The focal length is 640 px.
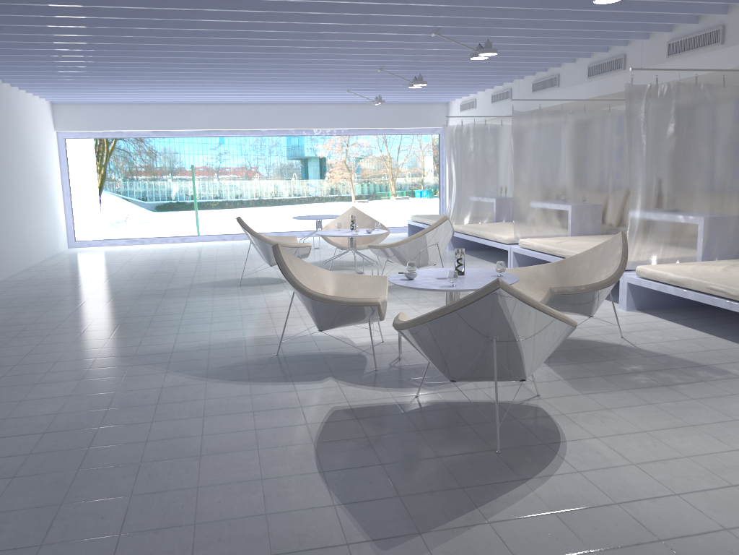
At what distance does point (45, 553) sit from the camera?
2.11 metres

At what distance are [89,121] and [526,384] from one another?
977 cm

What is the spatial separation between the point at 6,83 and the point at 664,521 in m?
9.09

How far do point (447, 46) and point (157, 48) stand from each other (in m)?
2.96

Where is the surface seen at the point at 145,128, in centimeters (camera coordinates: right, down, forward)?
(-389, -259, 1111)

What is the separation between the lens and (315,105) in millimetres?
11681

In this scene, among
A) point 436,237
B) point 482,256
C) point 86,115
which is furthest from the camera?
point 86,115

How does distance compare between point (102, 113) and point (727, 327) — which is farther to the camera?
point (102, 113)

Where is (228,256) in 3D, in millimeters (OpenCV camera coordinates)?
(-2106, -307, 9555)

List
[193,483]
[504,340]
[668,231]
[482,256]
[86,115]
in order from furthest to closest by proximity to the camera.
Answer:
[86,115] → [482,256] → [668,231] → [504,340] → [193,483]

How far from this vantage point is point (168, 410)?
3.37 metres

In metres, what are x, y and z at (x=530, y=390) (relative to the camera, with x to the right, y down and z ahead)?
(0.89, 0.62, 3.53)

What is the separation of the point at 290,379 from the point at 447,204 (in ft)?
30.3

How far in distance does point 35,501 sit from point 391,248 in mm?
4422

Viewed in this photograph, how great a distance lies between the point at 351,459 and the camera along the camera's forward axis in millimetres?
2745

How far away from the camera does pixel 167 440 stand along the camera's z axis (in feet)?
9.79

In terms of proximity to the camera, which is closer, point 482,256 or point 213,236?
point 482,256

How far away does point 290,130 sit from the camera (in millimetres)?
11786

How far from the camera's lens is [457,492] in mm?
2440

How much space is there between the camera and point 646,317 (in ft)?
16.9

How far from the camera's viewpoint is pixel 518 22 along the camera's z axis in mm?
5777

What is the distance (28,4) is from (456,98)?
8068mm

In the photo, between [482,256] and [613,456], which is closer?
[613,456]
